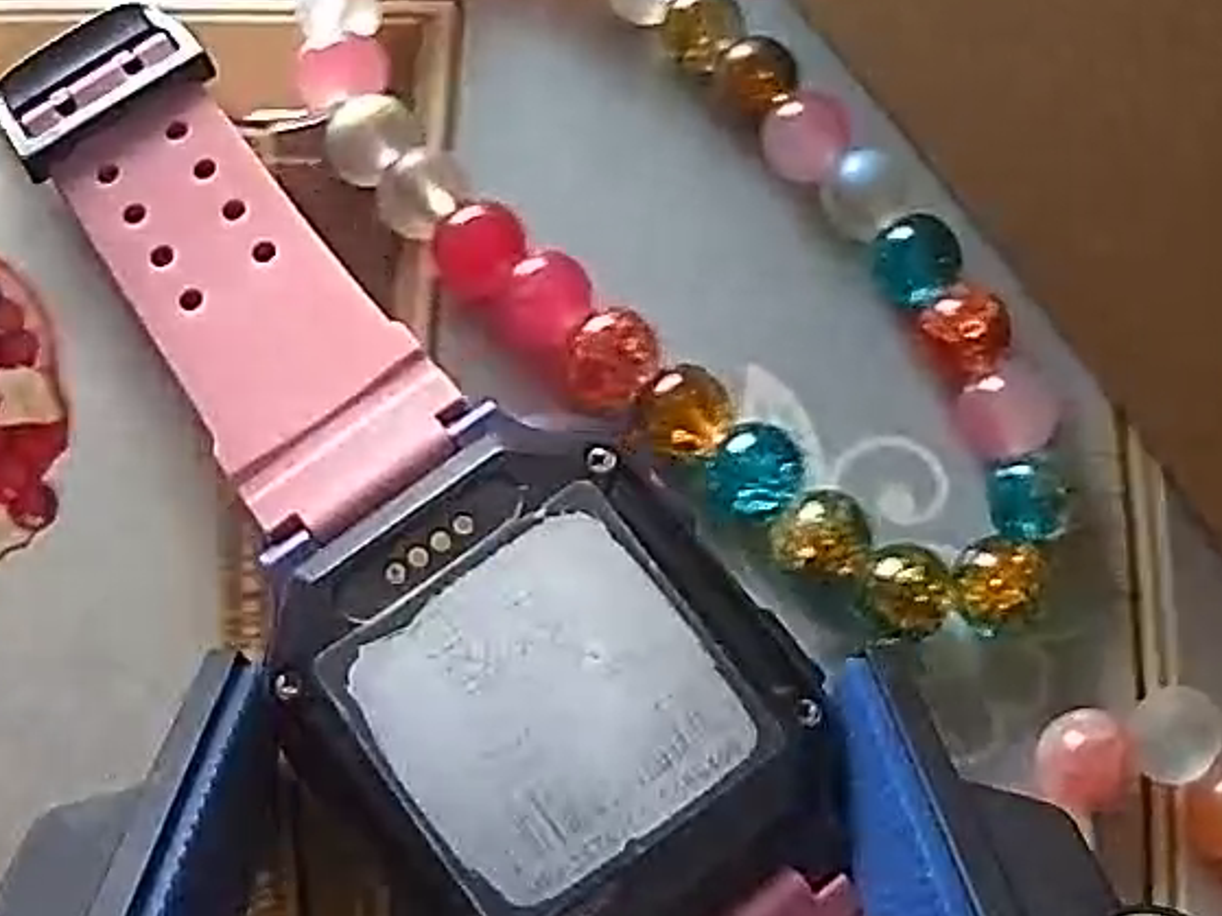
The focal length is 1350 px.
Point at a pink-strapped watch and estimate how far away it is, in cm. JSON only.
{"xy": [586, 746], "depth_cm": 11.0}
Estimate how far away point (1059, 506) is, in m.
0.13
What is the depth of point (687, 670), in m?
0.11
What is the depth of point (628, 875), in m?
0.10
